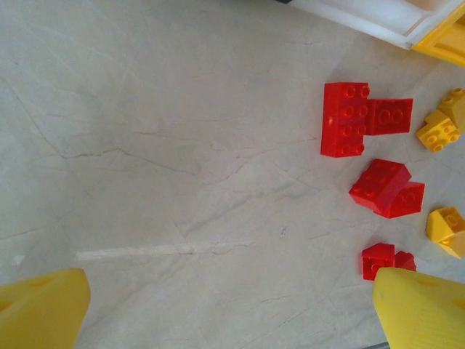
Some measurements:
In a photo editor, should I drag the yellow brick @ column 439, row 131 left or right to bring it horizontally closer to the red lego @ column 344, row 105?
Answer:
Left.
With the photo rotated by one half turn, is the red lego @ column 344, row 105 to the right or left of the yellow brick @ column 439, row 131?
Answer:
Right.
